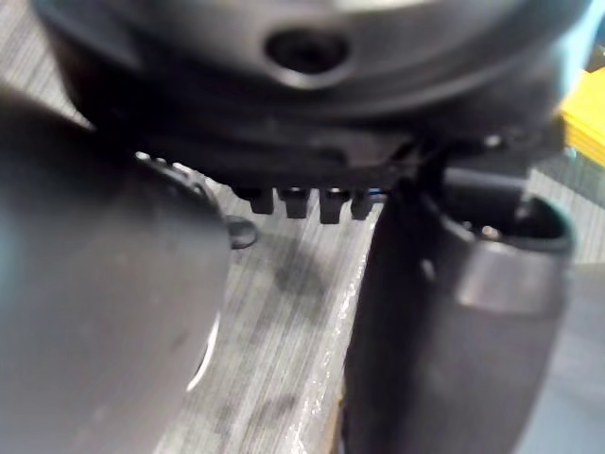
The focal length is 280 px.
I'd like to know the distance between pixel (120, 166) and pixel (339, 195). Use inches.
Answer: 3.3
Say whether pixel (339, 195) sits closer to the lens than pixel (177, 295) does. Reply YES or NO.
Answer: NO
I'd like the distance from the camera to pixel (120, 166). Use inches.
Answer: 2.8
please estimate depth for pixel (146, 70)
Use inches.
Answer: 1.7
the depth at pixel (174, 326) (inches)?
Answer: 3.3
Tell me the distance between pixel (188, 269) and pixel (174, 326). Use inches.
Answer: 0.7
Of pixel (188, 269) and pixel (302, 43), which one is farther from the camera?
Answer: pixel (188, 269)
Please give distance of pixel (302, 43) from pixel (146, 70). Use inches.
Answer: 0.9
